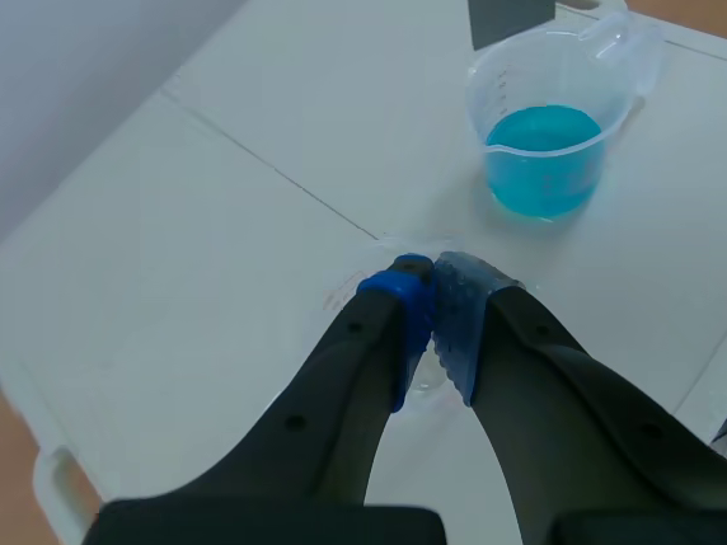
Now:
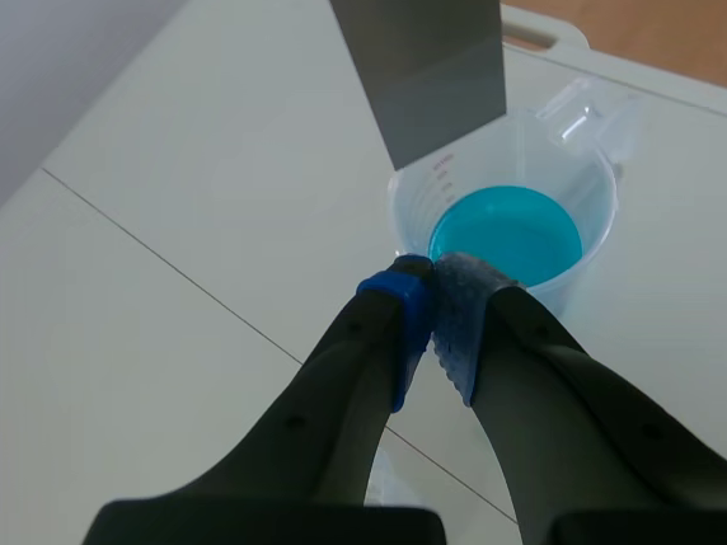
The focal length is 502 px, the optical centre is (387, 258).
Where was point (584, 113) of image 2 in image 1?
[615, 39]
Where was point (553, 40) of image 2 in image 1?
[597, 3]
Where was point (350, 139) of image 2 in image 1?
[422, 73]
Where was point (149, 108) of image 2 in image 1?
[253, 46]
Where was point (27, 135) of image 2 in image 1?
[138, 72]
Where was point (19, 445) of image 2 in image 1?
[144, 291]
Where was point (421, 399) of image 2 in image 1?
hidden
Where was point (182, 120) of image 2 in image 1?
[281, 55]
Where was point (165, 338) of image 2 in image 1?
[264, 217]
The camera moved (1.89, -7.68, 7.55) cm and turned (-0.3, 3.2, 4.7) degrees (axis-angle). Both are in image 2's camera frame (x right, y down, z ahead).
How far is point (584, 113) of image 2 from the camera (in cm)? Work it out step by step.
In image 1: (615, 39)
Lens distortion: small
With the camera's turn undone = (615, 39) rotated by (0.3, -3.2, -4.7) degrees = (564, 24)
Disparity in y = 24 - 113 = -89 px
Pixels from centre = 24 - 258 = -234 px
Depth = (focal length * move down - pixels from centre * move ahead) / disparity = (502 * (-7.68) - (-234) * 7.55) / (-89) = (-3855.36 - (-1766.7)) / (-89) = -2088.66 / (-89) = 23.5 cm
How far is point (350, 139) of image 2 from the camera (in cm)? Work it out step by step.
In image 1: (422, 73)
Lens distortion: small
With the camera's turn undone = (422, 73) rotated by (0.3, -3.2, -4.7) degrees = (379, 69)
Disparity in y = 69 - 139 = -70 px
Pixels from centre = 69 - 258 = -189 px
Depth = (focal length * move down - pixels from centre * move ahead) / disparity = (502 * (-7.68) - (-189) * 7.55) / (-70) = (-3855.36 - (-1426.95)) / (-70) = -2428.41 / (-70) = 34.7 cm
